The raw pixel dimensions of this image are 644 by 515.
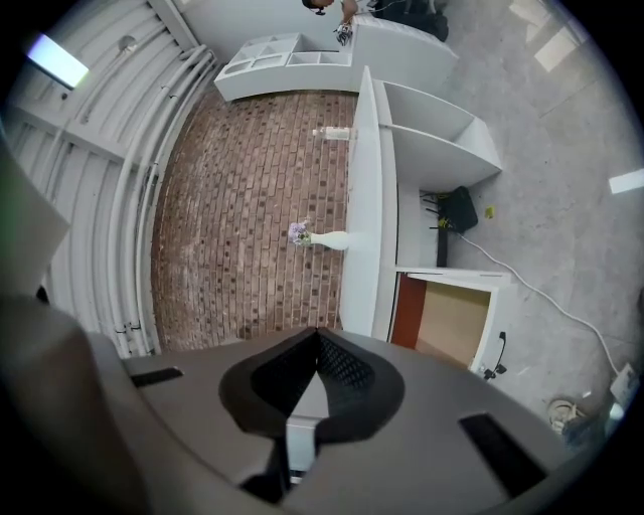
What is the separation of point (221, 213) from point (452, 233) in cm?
162.8

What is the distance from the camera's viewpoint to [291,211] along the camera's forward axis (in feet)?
3.207

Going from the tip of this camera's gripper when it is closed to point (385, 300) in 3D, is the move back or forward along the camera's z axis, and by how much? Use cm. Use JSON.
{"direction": "forward", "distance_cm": 31.4}

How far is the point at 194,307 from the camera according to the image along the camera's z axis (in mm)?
984

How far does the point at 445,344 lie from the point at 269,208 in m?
1.129

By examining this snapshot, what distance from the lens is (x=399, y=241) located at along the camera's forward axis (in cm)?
82.8

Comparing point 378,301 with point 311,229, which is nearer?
point 378,301

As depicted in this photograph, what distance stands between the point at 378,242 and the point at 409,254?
0.597 metres

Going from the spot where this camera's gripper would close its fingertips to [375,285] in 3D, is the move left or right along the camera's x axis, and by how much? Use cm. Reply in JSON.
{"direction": "right", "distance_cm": 14.5}

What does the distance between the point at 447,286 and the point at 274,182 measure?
1.105 meters

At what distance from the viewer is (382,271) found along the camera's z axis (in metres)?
0.424

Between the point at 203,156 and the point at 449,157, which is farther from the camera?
the point at 203,156

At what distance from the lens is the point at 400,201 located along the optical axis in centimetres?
83.2

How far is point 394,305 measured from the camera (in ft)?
1.421

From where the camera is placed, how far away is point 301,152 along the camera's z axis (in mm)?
981

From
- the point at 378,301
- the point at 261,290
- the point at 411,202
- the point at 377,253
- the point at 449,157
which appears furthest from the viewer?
the point at 261,290

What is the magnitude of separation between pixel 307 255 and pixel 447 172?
0.944m

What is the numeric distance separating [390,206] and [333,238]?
0.390 m

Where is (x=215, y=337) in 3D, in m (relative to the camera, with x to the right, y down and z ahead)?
(-0.830, 0.662, 0.978)

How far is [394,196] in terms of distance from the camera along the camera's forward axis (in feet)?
1.438

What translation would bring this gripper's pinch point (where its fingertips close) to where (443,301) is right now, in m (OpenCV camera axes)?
(0.387, 0.094, 0.281)

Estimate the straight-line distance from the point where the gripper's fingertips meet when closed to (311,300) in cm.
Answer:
89.6

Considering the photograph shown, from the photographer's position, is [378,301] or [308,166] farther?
[308,166]

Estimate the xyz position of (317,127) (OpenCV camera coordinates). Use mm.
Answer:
(-25, -983, 980)

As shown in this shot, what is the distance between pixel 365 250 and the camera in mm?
466

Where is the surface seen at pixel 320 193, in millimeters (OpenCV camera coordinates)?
(-1, -403, 974)

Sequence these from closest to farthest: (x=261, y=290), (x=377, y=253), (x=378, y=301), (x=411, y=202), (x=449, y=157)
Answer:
1. (x=377, y=253)
2. (x=378, y=301)
3. (x=449, y=157)
4. (x=411, y=202)
5. (x=261, y=290)
